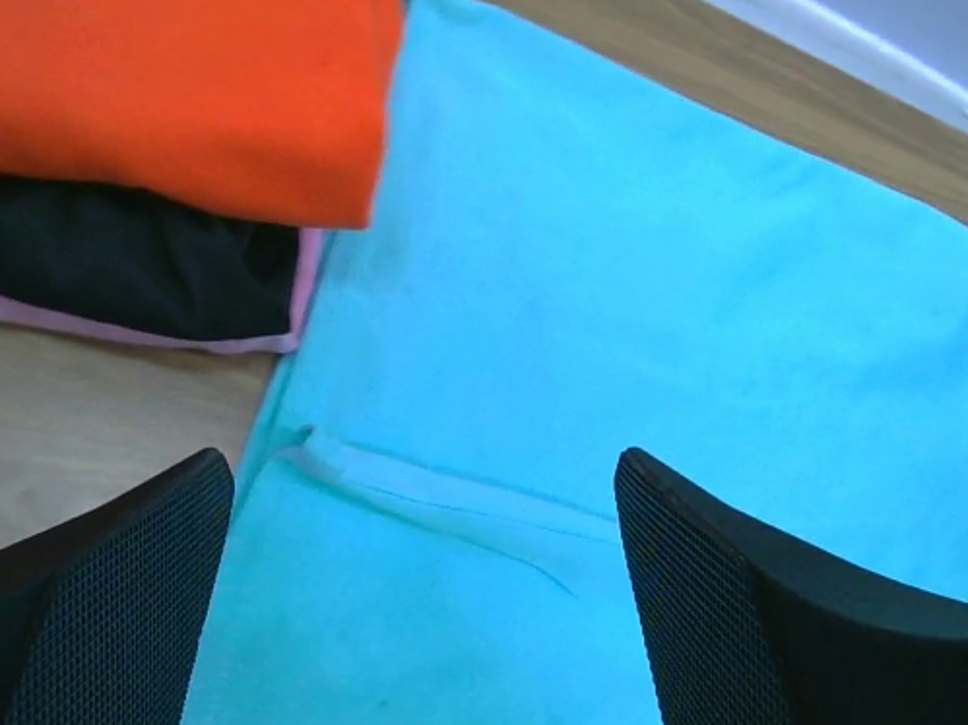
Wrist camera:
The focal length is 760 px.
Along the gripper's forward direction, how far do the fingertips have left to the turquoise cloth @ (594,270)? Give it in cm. around 16.0 centimetres
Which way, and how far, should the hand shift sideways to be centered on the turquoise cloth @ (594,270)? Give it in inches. right by 2.7 inches
